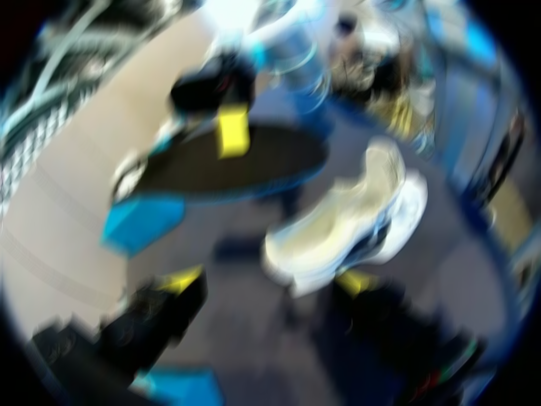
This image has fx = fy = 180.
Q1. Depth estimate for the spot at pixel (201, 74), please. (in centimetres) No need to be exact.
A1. approx. 16 cm

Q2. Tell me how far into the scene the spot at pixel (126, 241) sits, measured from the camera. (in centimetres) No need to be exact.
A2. approx. 44 cm

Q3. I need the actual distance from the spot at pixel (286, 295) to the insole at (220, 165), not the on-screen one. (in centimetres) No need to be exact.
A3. approx. 23 cm

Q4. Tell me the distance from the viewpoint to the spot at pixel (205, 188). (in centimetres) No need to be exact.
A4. approx. 12 cm

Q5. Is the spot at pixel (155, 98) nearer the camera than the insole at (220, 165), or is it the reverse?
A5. the insole at (220, 165)

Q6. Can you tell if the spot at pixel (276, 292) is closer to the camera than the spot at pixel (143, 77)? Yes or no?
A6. yes

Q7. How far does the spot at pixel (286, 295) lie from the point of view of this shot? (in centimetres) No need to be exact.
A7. approx. 27 cm

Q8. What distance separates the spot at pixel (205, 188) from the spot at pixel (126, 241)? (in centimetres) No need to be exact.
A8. approx. 54 cm

